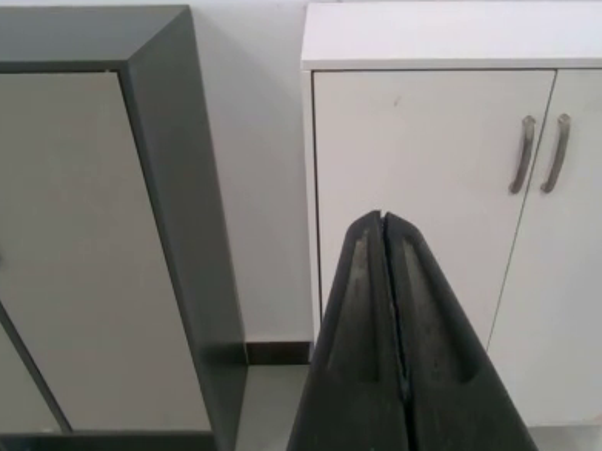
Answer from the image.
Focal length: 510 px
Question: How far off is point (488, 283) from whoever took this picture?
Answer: about 62.8 cm

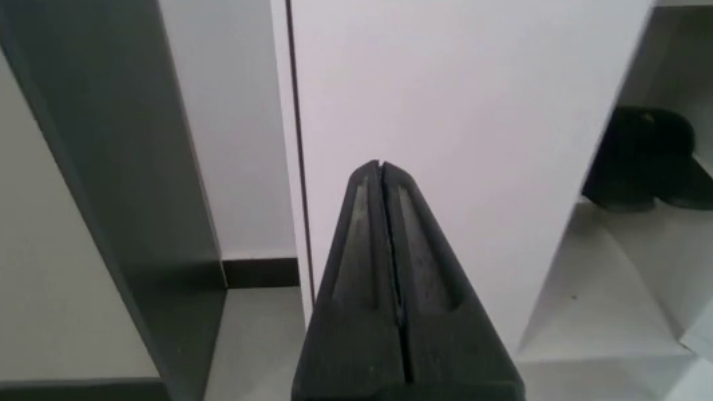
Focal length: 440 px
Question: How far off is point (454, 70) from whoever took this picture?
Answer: about 29.7 cm

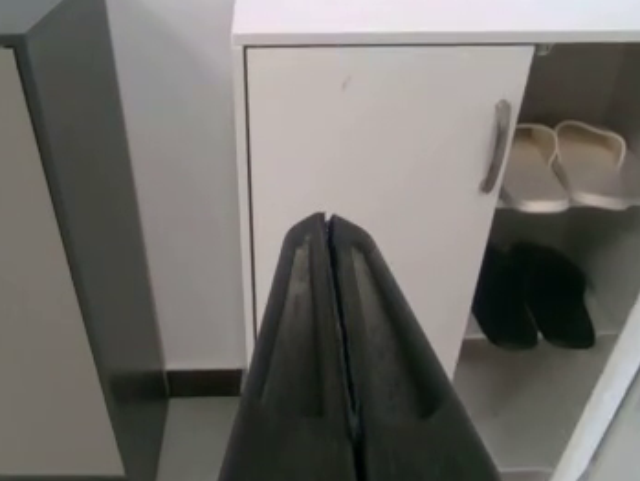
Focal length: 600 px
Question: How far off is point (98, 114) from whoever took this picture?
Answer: about 64.7 cm

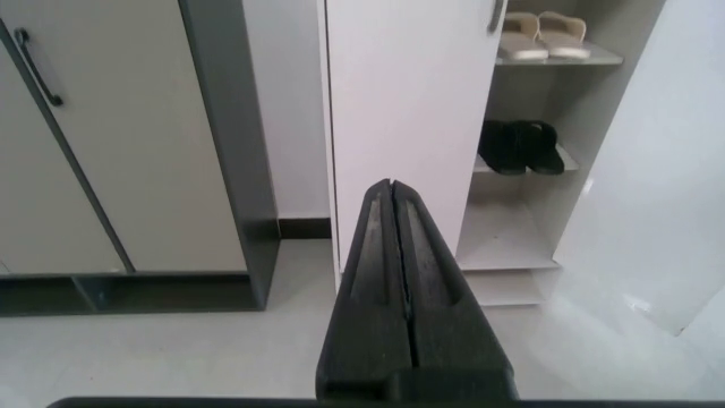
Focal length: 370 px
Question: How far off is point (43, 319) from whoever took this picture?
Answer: about 84.2 cm

